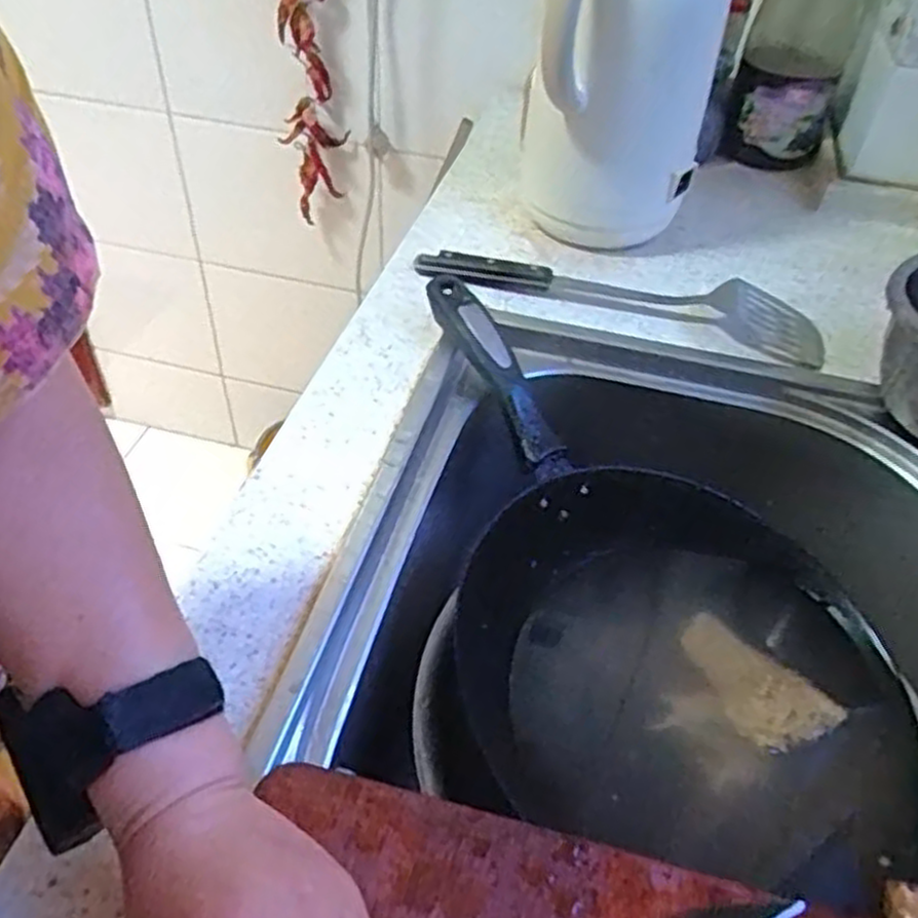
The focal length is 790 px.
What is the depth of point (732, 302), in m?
0.67
